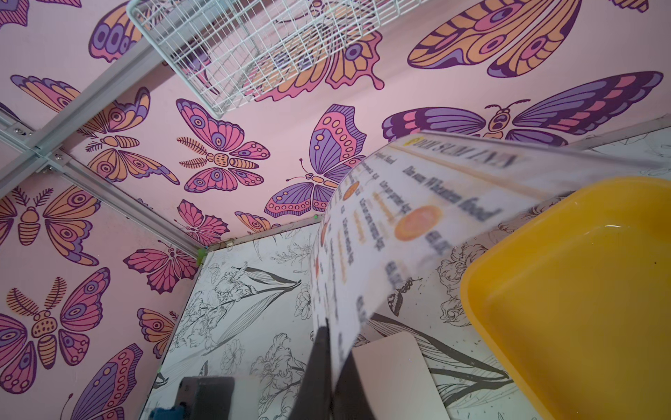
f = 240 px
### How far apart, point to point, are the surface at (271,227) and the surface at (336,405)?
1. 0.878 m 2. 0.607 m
2

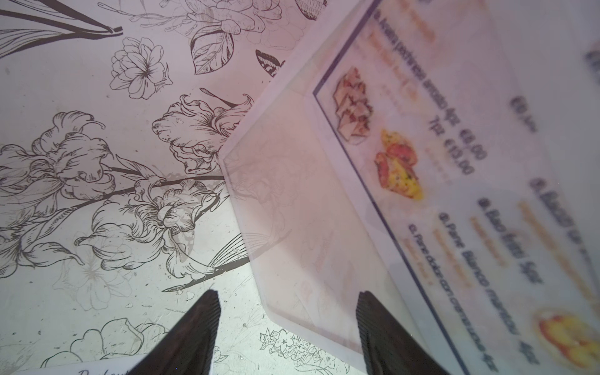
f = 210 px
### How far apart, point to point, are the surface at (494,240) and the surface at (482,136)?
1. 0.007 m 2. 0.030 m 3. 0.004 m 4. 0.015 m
2

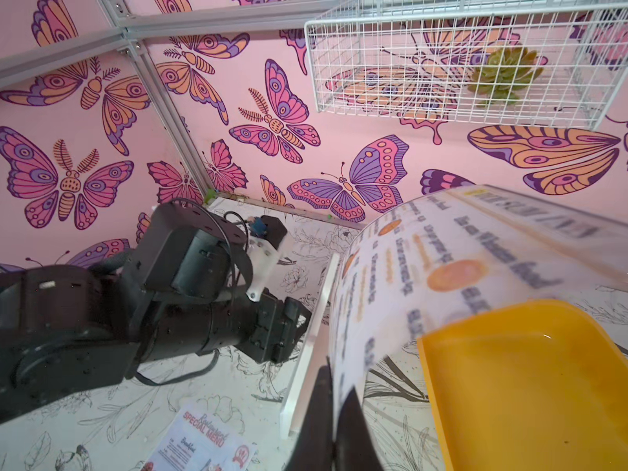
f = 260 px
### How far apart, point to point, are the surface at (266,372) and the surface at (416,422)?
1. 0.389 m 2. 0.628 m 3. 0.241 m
3

